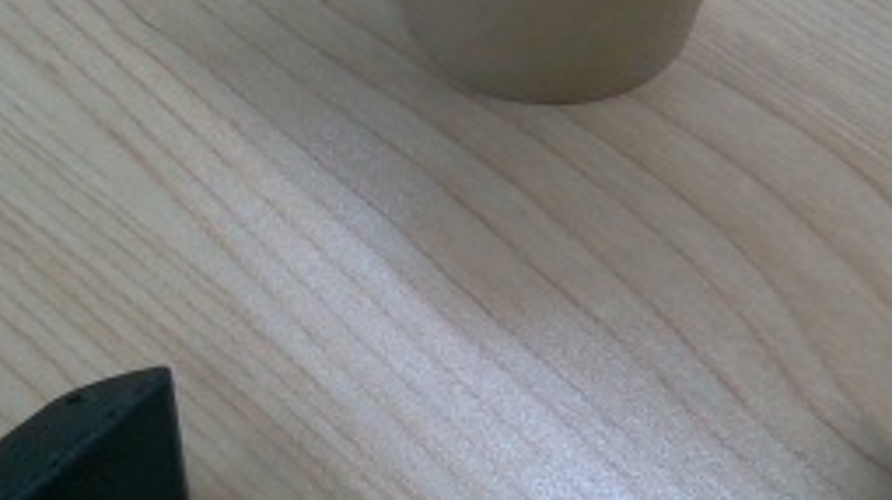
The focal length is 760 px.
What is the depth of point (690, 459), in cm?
10.1
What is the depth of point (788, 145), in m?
0.12
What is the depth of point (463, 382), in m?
0.11
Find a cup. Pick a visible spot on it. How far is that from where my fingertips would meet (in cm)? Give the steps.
Where the fingertips would meet: at (548, 396), depth: about 11.2 cm
Cup: at (547, 12), depth: about 11.0 cm
Forward = object depth - fingertip depth = 11.0 - 11.2 = -0.2 cm
Right of the fingertips: about 0.0 cm
Down from the fingertips: about -5.6 cm
Distance = sqrt(forward^2 + right^2 + down^2) = sqrt((-0.2)^2 + 0.0^2 + (-5.6)^2) = 5.6 cm
